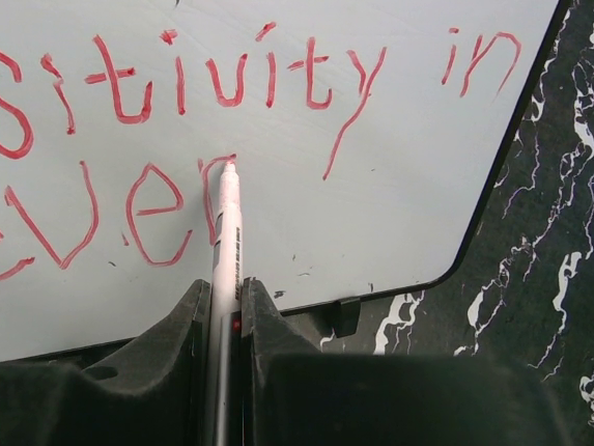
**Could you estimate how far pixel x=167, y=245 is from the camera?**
It's 20.6 cm away.

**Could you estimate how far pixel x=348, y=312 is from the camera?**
It's 26.8 cm away.

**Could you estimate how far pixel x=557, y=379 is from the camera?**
It's 33.4 cm away.

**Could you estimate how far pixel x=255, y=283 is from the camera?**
It's 13.9 cm away.

